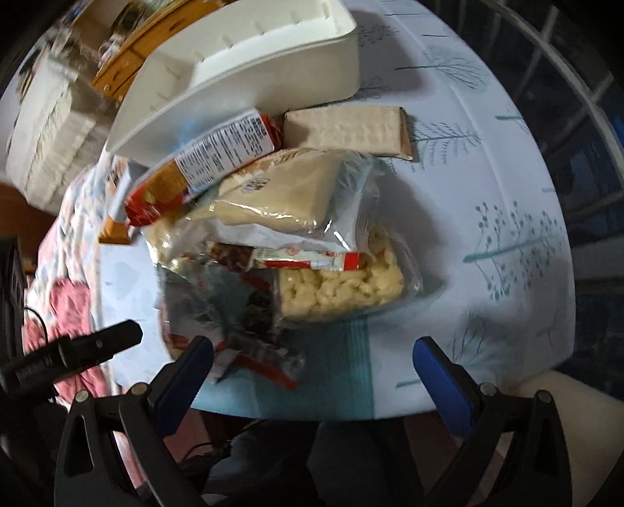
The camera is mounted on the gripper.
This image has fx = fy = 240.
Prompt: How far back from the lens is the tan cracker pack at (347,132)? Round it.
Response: 19 cm or so.

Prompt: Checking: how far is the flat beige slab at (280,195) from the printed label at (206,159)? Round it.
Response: Roughly 10 cm.

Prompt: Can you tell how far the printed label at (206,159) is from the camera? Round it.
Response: The depth is 17 cm.

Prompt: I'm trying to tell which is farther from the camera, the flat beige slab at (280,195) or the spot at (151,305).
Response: That would be the spot at (151,305).

